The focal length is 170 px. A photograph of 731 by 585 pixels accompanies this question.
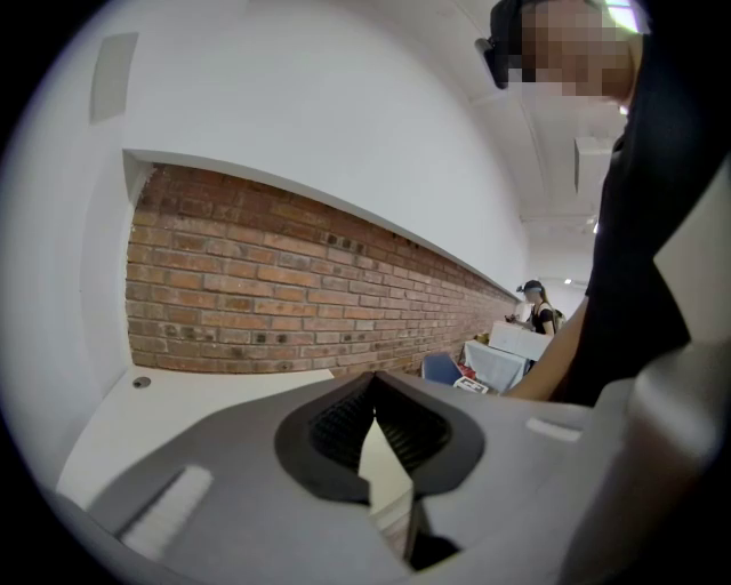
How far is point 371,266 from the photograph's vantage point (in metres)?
0.796

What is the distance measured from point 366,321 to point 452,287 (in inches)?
32.66

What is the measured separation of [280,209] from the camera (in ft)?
1.762

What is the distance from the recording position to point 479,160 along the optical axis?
1075 mm

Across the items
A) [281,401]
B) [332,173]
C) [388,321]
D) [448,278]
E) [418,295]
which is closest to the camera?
[281,401]

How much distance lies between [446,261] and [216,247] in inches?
50.10

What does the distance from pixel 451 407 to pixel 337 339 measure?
2.367ft

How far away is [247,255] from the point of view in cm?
50.3

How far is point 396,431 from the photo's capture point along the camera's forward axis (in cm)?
8.2

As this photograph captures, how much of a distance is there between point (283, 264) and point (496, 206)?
1926mm

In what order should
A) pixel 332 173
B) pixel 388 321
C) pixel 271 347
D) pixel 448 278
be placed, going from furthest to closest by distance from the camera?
pixel 448 278
pixel 388 321
pixel 271 347
pixel 332 173

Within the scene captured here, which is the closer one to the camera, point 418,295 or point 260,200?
point 260,200

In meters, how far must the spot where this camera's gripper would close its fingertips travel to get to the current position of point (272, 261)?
0.581

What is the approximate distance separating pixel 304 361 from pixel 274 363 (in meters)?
0.122

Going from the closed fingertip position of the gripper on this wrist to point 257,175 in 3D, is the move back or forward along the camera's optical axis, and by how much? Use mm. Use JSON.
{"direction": "forward", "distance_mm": 278}

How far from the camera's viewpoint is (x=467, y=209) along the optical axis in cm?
99.0

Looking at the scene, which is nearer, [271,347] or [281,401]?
[281,401]

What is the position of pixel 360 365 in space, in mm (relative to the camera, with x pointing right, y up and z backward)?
(-30, -371, -841)

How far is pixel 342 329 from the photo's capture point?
29.63 inches

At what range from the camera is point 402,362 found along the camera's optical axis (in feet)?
3.402

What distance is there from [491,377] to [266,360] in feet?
5.929

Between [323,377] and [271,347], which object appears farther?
[323,377]

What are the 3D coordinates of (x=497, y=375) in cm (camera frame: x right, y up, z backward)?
(121.5, -76.9, -127.8)

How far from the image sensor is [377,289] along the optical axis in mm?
835

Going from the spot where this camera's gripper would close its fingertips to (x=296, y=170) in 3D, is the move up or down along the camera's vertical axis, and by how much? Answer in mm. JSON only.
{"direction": "up", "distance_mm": 402}

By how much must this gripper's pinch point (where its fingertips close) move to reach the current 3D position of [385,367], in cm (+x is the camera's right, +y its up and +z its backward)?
(10.4, -38.2, -84.1)

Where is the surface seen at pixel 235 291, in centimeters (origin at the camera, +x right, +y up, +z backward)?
(-43.5, 0.2, -49.6)
